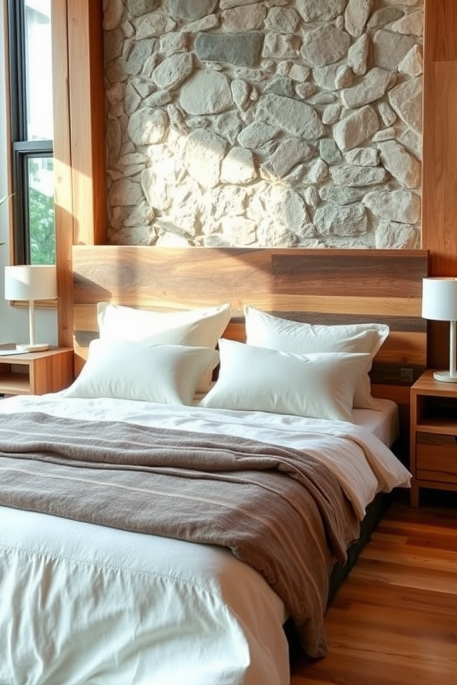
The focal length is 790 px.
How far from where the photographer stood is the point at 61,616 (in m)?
2.10

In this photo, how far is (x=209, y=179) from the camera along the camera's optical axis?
173 inches

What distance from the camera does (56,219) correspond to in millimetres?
4693

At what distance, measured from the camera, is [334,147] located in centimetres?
411

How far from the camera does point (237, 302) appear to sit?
4.22 metres

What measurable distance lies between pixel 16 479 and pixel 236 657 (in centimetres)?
92

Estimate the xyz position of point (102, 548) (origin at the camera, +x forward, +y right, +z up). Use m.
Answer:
(2.11, -0.33, -0.54)

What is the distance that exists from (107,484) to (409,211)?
7.64 ft

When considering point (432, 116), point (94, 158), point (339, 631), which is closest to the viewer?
point (339, 631)

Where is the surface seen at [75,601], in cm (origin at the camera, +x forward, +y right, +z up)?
(209, -40, -67)

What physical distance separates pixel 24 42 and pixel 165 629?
4.06m

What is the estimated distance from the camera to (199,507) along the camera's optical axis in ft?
7.35

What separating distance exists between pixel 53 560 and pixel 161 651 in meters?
0.37

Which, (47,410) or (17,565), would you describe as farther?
(47,410)

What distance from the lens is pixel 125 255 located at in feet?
14.6

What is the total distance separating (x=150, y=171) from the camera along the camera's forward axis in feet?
14.9

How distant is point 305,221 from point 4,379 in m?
2.07

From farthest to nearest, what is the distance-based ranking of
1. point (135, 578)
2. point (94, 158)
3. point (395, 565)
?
point (94, 158) → point (395, 565) → point (135, 578)

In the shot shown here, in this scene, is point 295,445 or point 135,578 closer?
point 135,578

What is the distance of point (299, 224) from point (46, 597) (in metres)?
2.62

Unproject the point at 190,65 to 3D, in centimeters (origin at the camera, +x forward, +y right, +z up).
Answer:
(437, -21, 154)

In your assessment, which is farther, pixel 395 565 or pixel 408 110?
pixel 408 110

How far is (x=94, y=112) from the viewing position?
453 cm
